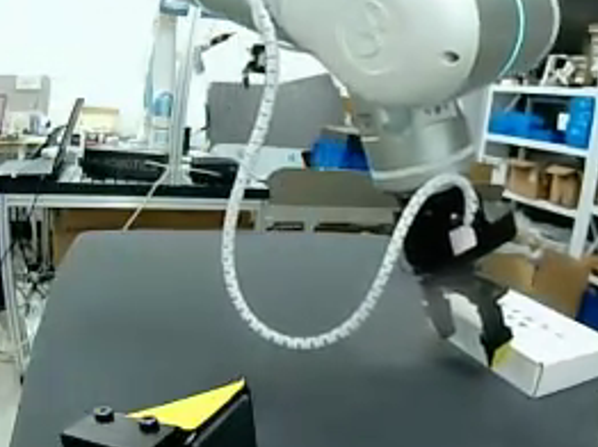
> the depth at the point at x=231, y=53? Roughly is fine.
11 ft
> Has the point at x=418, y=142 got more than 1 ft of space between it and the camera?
Yep
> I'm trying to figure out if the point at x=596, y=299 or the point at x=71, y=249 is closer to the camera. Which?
The point at x=71, y=249
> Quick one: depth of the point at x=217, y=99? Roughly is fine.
11 ft
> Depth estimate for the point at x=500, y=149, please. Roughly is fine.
12 ft
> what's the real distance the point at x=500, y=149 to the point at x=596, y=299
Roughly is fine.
6 ft
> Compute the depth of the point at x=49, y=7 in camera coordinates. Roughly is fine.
10 ft
